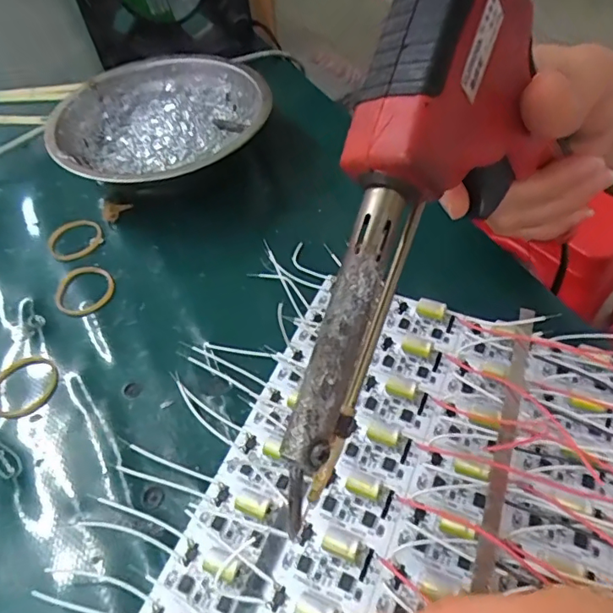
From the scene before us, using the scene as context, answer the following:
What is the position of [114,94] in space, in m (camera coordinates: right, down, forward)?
(-0.125, -0.138, 0.344)

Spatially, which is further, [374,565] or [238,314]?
[238,314]

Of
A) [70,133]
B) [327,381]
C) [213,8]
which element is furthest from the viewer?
[213,8]

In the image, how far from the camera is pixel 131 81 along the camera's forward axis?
34.7 cm

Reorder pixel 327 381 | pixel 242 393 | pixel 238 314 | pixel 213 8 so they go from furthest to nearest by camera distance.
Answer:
pixel 213 8
pixel 238 314
pixel 242 393
pixel 327 381

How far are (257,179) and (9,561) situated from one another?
0.735 ft

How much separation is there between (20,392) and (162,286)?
0.082 metres

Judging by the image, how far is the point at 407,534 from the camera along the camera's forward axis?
19.0cm

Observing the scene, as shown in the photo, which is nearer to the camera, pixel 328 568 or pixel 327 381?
pixel 327 381

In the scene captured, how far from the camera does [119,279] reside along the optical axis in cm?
28.2

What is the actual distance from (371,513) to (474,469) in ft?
0.137

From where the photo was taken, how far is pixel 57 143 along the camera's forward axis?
0.987 ft

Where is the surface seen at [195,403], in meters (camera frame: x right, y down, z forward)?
(-0.048, 0.042, 0.227)

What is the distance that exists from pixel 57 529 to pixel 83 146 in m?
0.226

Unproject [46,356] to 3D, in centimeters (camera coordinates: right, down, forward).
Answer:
(-12.5, 2.4, 25.3)

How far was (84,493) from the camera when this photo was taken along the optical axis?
0.209 meters

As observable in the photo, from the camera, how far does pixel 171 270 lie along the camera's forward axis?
0.924 feet

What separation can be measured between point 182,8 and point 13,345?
26.7cm

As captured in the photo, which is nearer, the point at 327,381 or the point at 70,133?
the point at 327,381

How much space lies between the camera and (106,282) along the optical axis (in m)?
0.279

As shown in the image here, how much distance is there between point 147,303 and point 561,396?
0.648 feet

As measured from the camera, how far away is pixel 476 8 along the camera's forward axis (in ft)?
0.514

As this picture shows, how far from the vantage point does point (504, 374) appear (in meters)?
0.221
